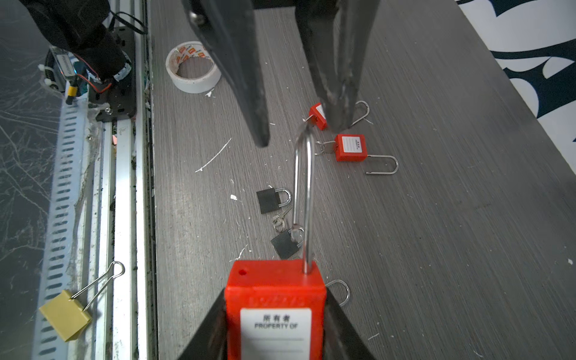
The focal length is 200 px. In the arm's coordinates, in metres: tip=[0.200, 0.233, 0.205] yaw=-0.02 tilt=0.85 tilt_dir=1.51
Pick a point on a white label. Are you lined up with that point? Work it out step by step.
White label: at (274, 330)
Spot straight below the gripper: (272, 297)
Offset right in the image ≈ 0.000 m
Offset up in the image ≈ -0.009 m
Image right, in the arm's axes = (cos(yaw), sin(yaw)) = (cos(-0.02), sin(-0.02)) = (1.000, -0.020)
Image up, in the arm's axes = (-sin(yaw), cos(yaw)) = (0.020, 1.000)
Move = offset right · image right + offset up · image up = 0.000 · (1.000, -0.020) + (-0.009) · (0.020, 1.000) = (0.000, -0.009) m
Target = tip + move = (0.200, 0.233) + (0.000, -0.009) = (0.200, 0.224) m
Length of the move = √(0.000² + (-0.009)²) = 0.009 m
Lined up (within 0.02 m)? 0.009 < 0.02, so yes
